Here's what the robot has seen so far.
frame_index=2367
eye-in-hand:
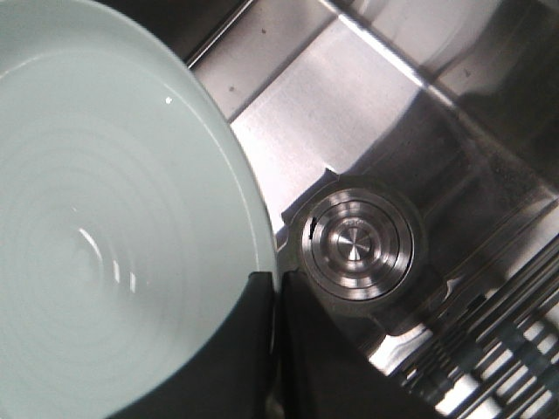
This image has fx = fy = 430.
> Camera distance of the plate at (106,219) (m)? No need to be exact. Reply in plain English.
The plate at (106,219) sits 0.16m from the camera.
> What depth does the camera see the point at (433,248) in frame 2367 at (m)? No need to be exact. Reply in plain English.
From where the picture was taken, the point at (433,248) in frame 2367 is about 0.41m away.
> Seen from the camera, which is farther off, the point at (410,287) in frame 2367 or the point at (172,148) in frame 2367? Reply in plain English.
Between the point at (410,287) in frame 2367 and the point at (172,148) in frame 2367, the more distant from the lens is the point at (410,287) in frame 2367.
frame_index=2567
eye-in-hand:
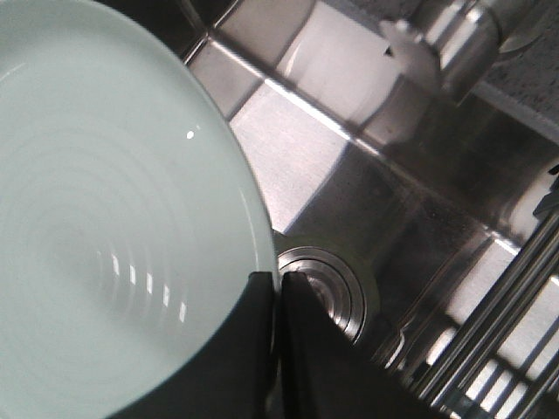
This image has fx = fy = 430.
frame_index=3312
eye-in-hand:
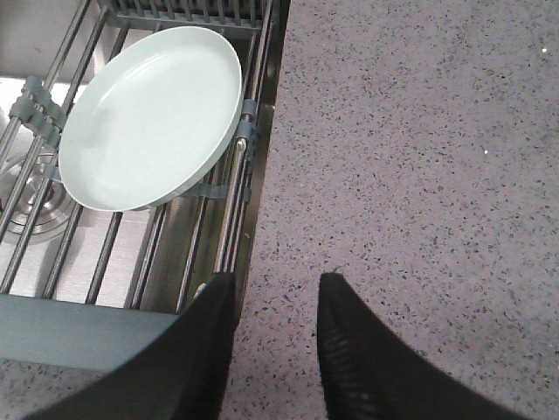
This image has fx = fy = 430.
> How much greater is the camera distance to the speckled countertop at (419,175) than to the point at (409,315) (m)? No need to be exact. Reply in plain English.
Taking the point at (409,315) as the reference, the speckled countertop at (419,175) is farther away by 0.04m.
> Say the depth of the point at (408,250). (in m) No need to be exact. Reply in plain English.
Along the camera's viewing axis, the point at (408,250) is 0.29m out.
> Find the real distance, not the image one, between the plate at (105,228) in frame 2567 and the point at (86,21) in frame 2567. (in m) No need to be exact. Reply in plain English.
The segment joining the plate at (105,228) in frame 2567 and the point at (86,21) in frame 2567 has a length of 0.07m.
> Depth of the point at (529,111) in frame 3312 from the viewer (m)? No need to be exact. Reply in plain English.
Along the camera's viewing axis, the point at (529,111) in frame 3312 is 0.33m out.
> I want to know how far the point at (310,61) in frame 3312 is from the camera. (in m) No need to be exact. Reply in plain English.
The z-distance from the camera to the point at (310,61) in frame 3312 is 0.36m.
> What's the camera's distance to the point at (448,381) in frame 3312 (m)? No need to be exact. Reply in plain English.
The point at (448,381) in frame 3312 appears at a camera distance of 0.07m.
